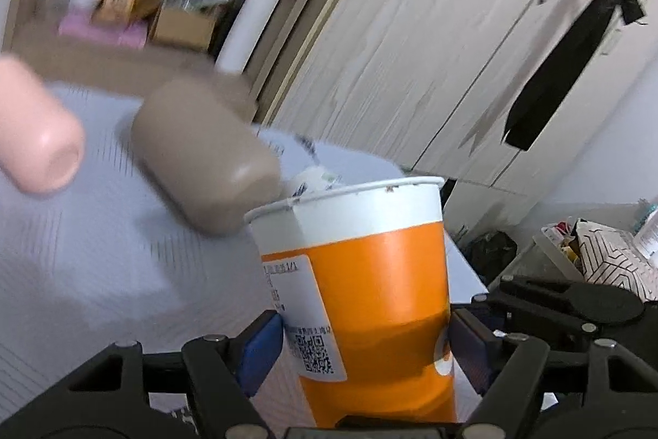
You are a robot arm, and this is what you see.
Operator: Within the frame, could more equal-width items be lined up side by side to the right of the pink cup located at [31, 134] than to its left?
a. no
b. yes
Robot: b
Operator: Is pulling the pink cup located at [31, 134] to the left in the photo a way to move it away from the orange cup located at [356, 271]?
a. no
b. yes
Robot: b
